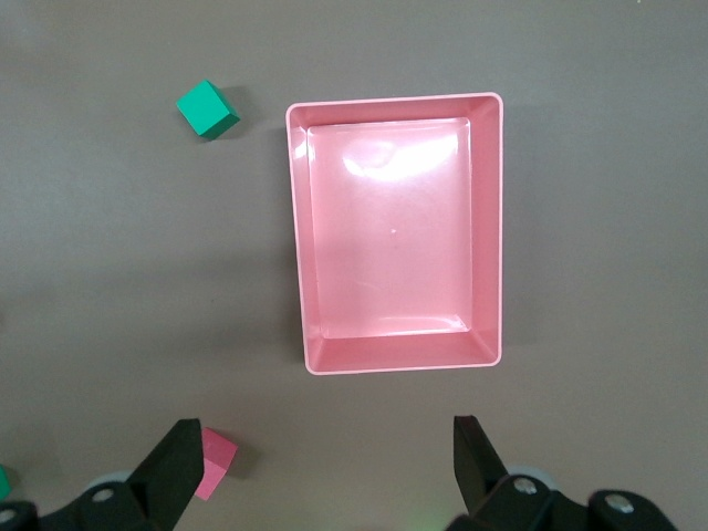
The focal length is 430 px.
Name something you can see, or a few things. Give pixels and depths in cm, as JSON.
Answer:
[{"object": "pink tray", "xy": [487, 238], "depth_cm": 54.2}]

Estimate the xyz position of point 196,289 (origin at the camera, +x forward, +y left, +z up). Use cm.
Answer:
(61.6, 23.1, -3.2)

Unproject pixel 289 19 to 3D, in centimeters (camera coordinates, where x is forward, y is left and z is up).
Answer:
(54.8, 8.7, 32.0)

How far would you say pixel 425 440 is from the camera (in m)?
0.66

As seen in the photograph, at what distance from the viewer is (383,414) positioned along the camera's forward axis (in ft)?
2.13

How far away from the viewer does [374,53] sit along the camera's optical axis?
0.55m

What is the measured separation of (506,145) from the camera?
574 millimetres

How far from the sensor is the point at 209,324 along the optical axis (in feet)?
2.05

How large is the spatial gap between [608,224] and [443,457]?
0.42 metres

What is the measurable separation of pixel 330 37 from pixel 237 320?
40.8cm

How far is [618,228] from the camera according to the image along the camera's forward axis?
0.59 metres

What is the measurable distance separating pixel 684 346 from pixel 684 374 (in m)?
0.04

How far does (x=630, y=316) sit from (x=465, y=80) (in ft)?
1.35

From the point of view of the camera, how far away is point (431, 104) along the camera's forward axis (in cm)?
50.3

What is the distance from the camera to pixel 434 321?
62.2 centimetres

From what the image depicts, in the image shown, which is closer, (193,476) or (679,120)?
(193,476)

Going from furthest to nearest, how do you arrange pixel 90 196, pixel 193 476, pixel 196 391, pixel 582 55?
pixel 196 391 > pixel 90 196 > pixel 582 55 > pixel 193 476

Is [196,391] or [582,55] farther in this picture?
[196,391]
